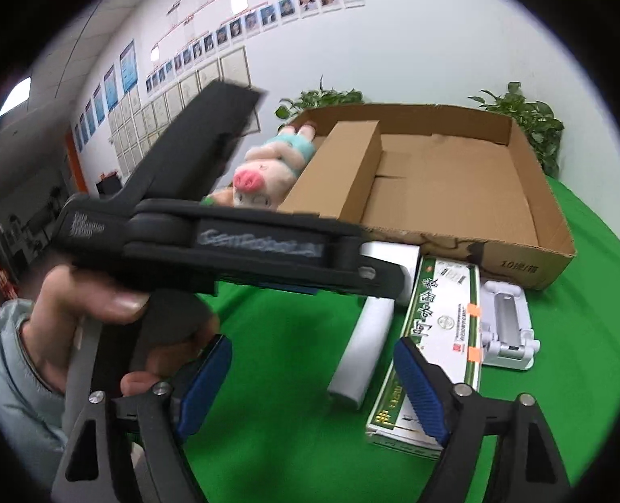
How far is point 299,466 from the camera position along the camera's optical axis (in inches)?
4.60

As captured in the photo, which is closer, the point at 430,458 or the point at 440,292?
the point at 430,458

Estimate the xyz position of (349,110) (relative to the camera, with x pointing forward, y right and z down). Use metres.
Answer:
(0.462, 0.083, -0.301)

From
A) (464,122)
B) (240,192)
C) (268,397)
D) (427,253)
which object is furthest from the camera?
(464,122)

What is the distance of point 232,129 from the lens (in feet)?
0.318

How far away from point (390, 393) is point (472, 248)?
6.02 inches

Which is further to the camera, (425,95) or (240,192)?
(425,95)

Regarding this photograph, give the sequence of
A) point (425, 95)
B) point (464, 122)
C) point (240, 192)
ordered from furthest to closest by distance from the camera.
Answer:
point (425, 95) → point (464, 122) → point (240, 192)

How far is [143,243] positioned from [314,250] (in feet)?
0.188

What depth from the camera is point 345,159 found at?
32.1 centimetres

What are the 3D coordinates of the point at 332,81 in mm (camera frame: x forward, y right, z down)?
(1131, 122, -941)

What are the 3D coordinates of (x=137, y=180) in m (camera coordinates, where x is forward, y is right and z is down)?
(0.076, -0.065, -0.028)

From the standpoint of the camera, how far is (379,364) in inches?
6.89

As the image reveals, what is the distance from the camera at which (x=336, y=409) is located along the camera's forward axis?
0.150 metres

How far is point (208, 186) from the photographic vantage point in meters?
0.101

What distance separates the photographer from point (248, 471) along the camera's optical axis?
0.377ft

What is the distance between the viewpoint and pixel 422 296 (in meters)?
0.182

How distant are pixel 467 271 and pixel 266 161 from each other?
0.907 feet

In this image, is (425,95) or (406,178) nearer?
(406,178)

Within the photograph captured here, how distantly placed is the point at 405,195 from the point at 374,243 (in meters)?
0.152

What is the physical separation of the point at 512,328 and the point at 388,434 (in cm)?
13.8

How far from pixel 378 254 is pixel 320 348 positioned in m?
0.095

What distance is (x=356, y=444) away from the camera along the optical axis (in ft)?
0.412
